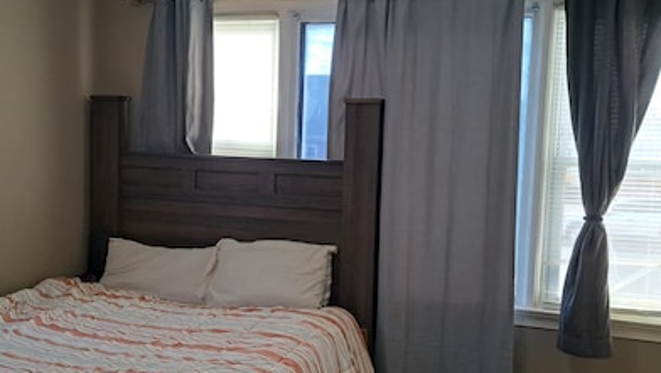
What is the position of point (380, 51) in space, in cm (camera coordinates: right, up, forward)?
(23, 62, 366)

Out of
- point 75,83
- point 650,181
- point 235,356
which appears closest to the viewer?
point 235,356

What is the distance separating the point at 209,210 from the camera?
3.94 meters

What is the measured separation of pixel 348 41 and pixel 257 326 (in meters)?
1.39

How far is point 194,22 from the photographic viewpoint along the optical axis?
153 inches

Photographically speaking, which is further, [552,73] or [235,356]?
[552,73]

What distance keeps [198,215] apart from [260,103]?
65cm

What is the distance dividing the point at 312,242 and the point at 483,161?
892 mm

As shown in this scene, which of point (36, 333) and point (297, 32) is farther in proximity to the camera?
point (297, 32)

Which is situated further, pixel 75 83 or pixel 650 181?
pixel 75 83

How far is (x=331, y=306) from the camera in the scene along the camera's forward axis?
3693mm

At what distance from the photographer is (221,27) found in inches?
158

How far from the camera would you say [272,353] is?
2871 millimetres

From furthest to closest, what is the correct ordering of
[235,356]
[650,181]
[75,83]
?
[75,83]
[650,181]
[235,356]

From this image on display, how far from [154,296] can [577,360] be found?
1.96 metres

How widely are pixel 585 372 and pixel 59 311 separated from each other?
2.31 metres

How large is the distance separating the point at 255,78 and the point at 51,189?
1.17 metres

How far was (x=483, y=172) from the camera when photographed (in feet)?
11.5

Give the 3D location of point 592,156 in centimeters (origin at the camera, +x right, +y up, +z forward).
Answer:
(108, 12, 329)

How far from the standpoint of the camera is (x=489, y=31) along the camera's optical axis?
349 centimetres

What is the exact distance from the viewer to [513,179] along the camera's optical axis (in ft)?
11.3

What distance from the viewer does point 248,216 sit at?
12.7 feet

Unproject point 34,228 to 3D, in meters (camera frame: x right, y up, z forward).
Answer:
(-1.45, -0.21, 3.77)
